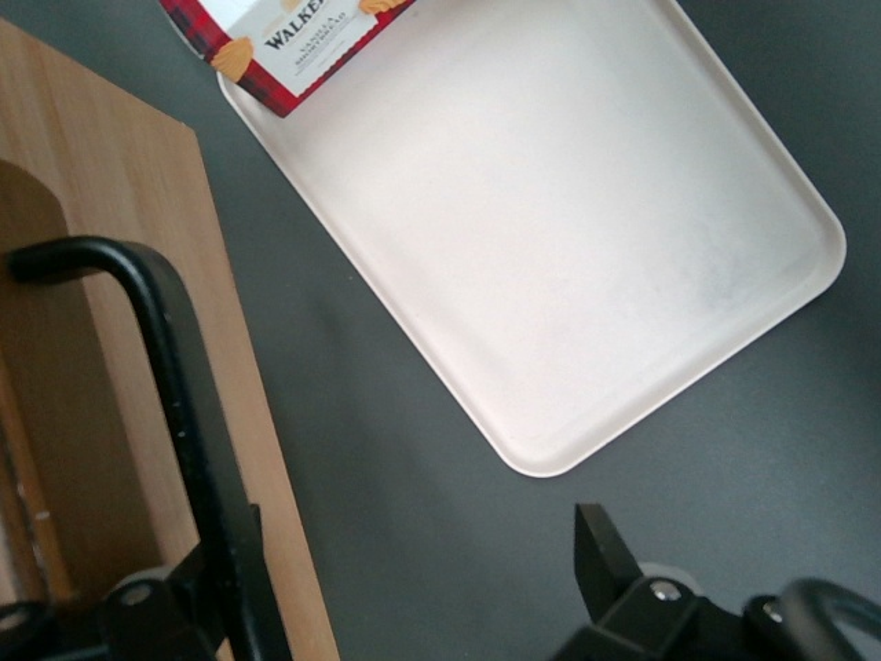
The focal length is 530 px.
Q: Q: in the gripper's own frame, how should the end effector translate to align with the biscuit box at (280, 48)? Answer in centimeters.
A: 8.9 cm to the left, 19.7 cm up.
Q: What forward distance along the tool axis separates the fingertips from the biscuit box? Answer in centimeters.
A: 17.8 cm.
